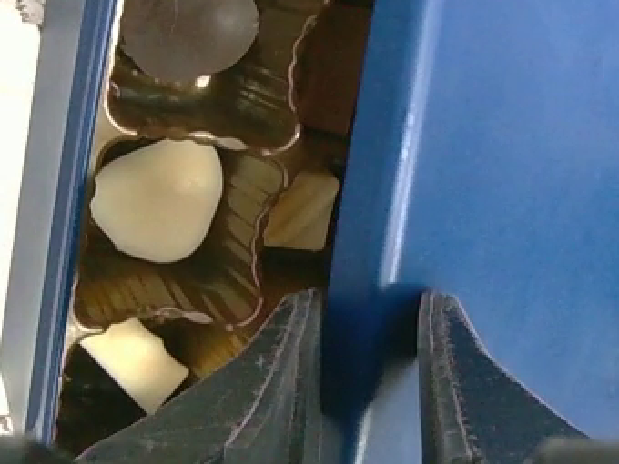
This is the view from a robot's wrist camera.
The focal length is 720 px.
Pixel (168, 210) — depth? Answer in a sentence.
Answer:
The distance between the camera and pixel (168, 210) comes out to 18.6 cm.
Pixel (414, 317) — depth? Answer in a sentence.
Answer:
The distance between the camera and pixel (414, 317) comes out to 12.4 cm.
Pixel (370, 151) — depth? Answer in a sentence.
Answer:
The distance between the camera and pixel (370, 151) comes out to 14.8 cm.
